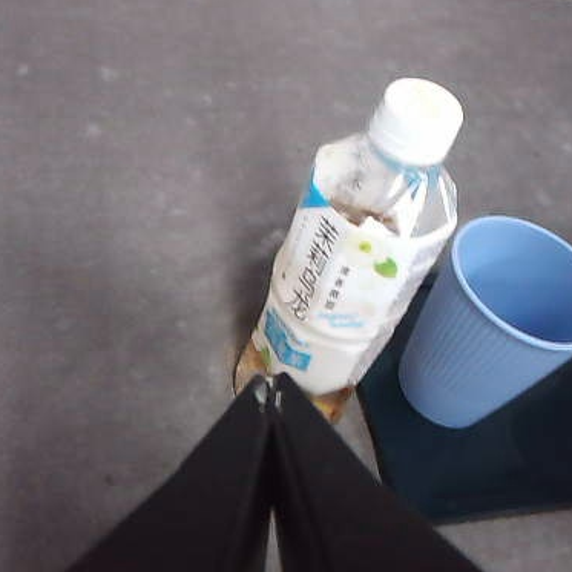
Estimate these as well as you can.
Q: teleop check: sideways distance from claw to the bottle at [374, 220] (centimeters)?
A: The left-right offset of the bottle at [374, 220] with respect to the end effector is 3.8 centimeters to the right.
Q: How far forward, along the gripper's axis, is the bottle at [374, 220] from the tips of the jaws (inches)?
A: Projected onto the approach axis, the distance from the fingertips to the bottle at [374, 220] comes to 5.6 inches.
